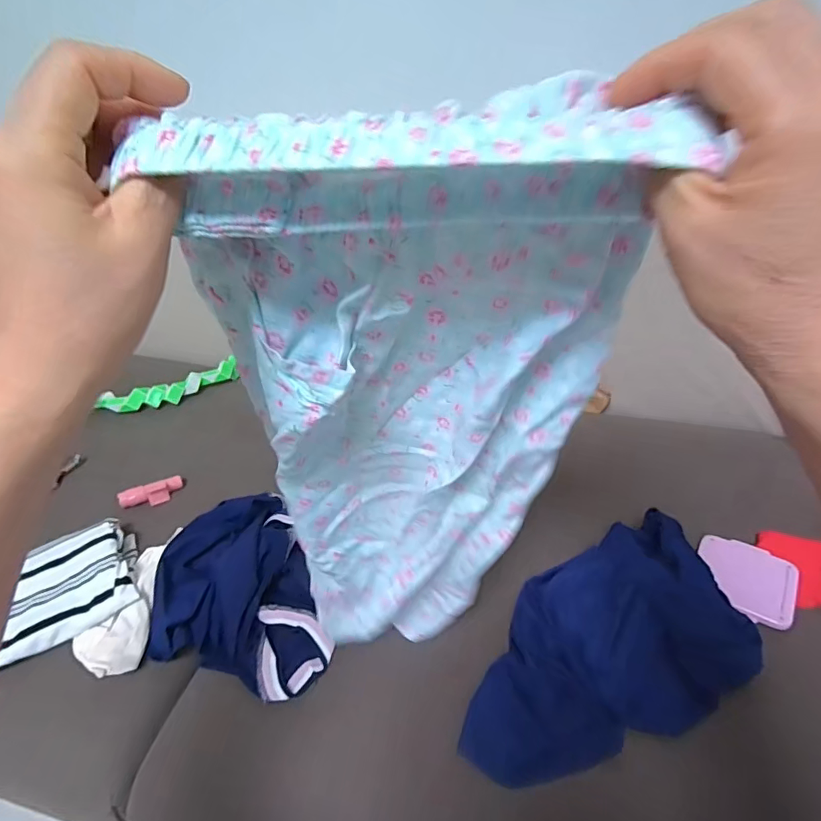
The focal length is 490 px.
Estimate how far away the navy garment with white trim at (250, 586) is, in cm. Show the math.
Endpoints: (264, 493), (264, 702)
Actual size ≈ 25.4 cm
Size in the image = 702 - 493 = 209 px
Depth = focal length × actual size / size in the image = 490 × 25.4 / 209 = 59.6 cm
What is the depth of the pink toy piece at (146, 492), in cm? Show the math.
Endpoints: (118, 504), (184, 485)
Actual size ≈ 10.5 cm
Size in the image = √((184 - 118)² + (504 - 485)²) = 69 px
Depth = focal length × actual size / size in the image = 490 × 10.5 / 69 = 74.6 cm
